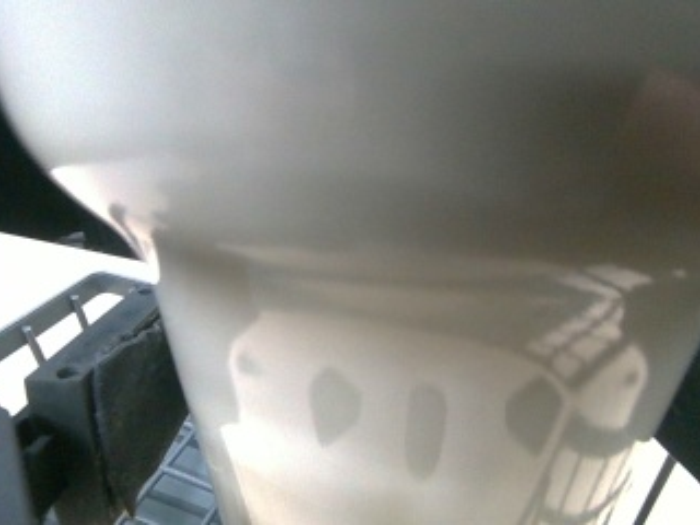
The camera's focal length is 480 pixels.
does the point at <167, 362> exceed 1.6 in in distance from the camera yep
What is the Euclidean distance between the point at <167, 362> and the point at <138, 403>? Just about 0.3 in.
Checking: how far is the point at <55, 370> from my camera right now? About 2.6 in from the camera.
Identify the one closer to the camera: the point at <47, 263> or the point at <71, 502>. The point at <71, 502> is closest.
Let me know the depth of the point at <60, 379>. Its depth is about 2.5 in.
